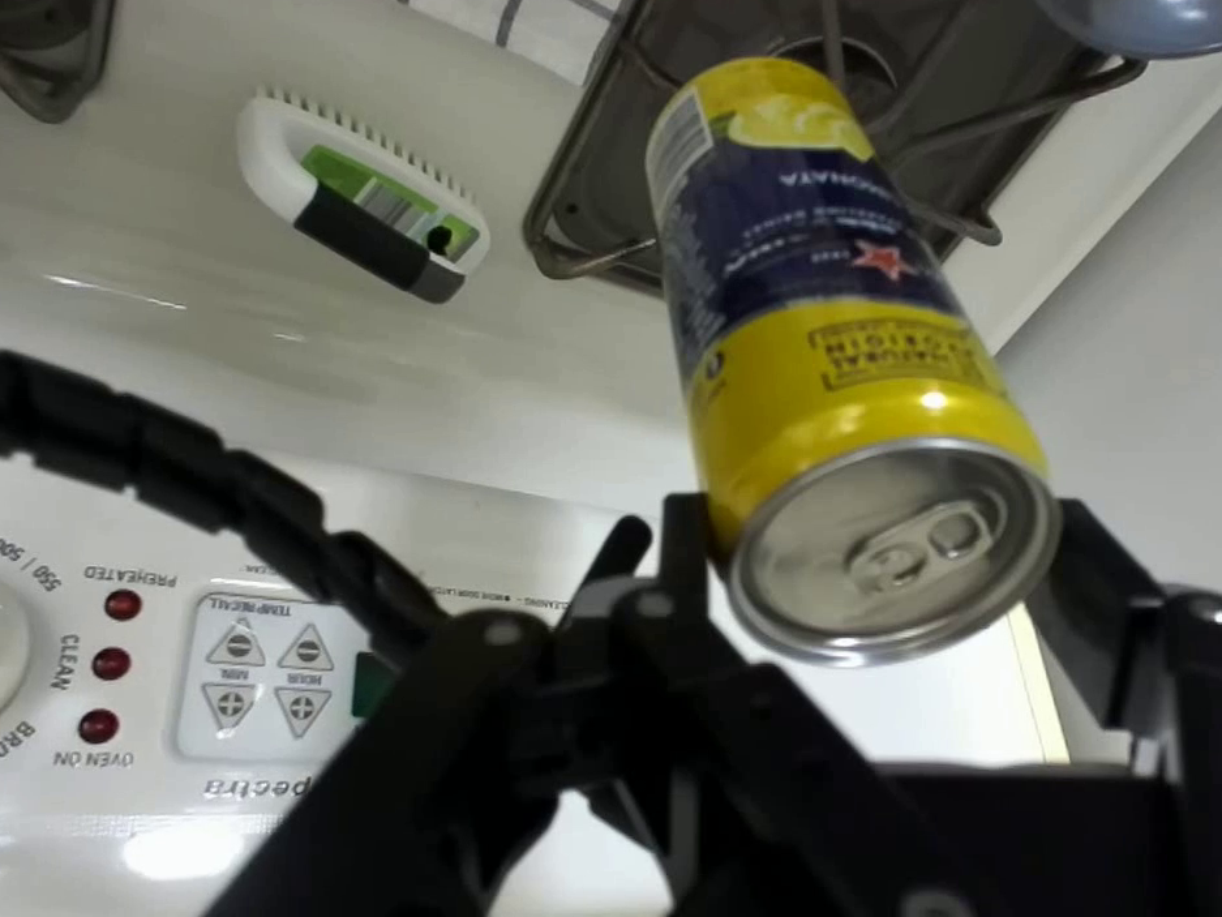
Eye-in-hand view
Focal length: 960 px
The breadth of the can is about 4.8 cm.
